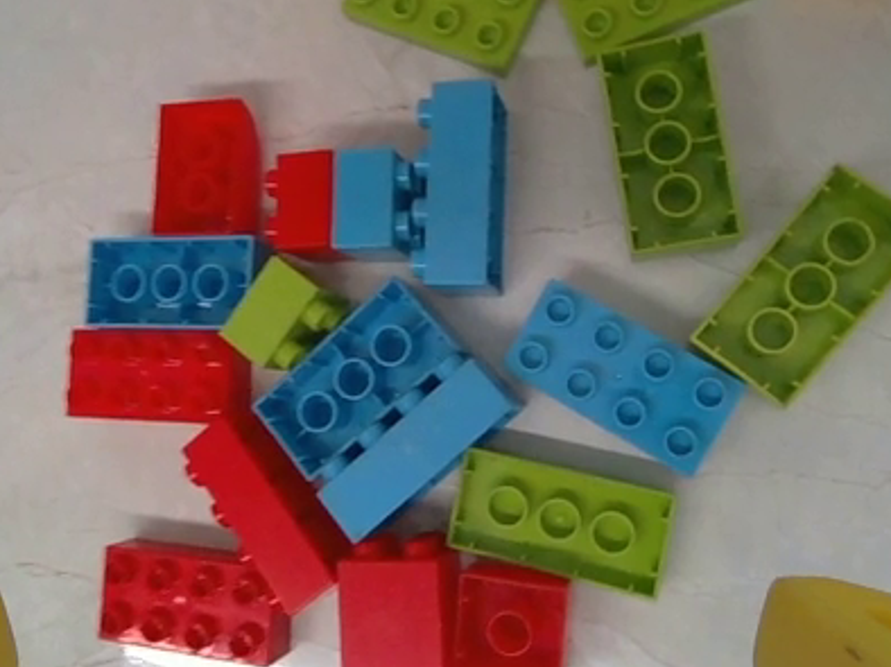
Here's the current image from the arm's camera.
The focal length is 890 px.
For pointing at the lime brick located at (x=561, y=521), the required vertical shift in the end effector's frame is down.
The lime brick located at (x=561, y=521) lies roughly 19 centimetres from the fingertips.
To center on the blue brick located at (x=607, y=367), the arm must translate right.
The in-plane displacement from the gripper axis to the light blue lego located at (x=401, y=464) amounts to 1 centimetre to the right and 9 centimetres down.
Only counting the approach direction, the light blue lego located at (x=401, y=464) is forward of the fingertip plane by 15 centimetres.
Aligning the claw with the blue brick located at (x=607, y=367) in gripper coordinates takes 7 centimetres right and 6 centimetres down.
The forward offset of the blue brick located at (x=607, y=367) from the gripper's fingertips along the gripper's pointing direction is 16 centimetres.
